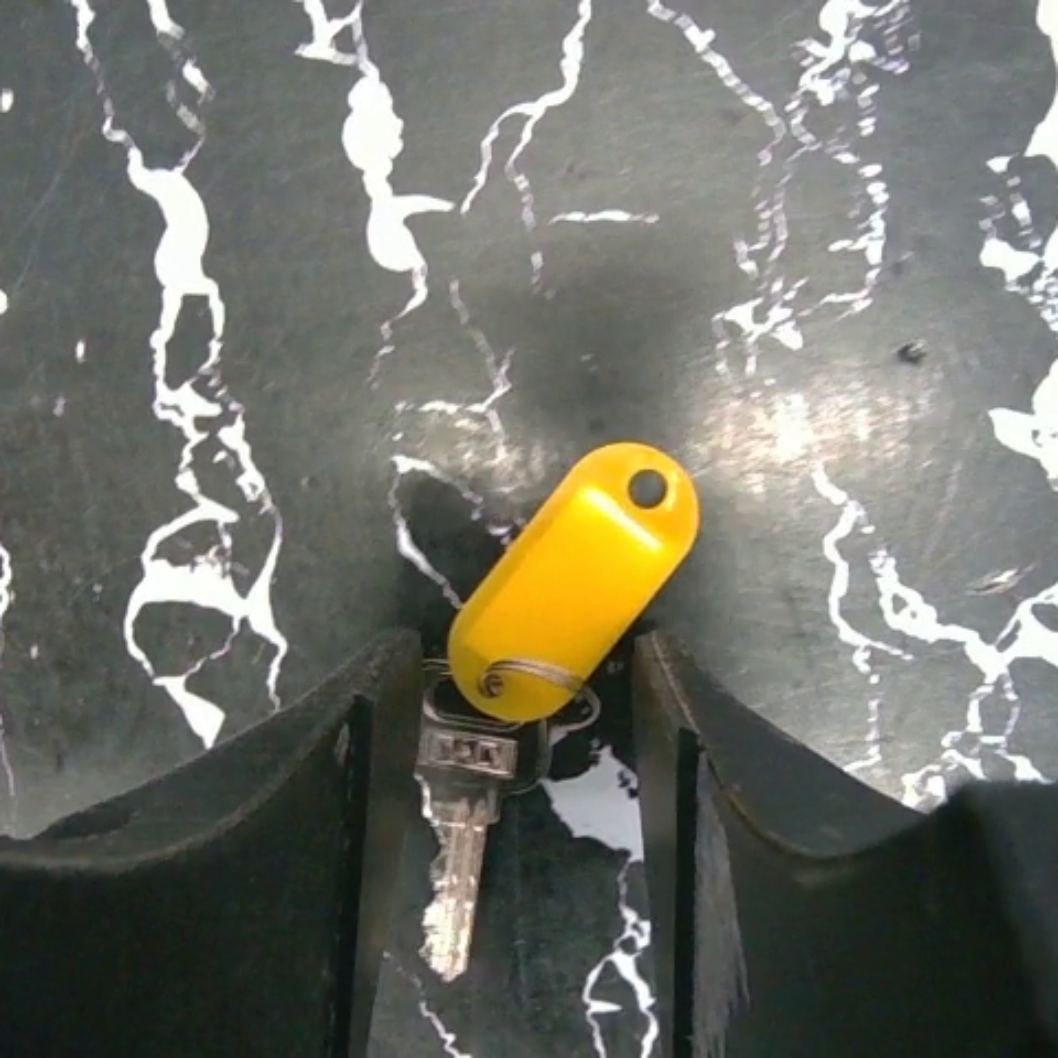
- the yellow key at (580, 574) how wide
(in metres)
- 0.020 m.
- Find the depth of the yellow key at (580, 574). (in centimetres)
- 13.4 cm.
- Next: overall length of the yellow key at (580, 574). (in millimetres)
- 46 mm.
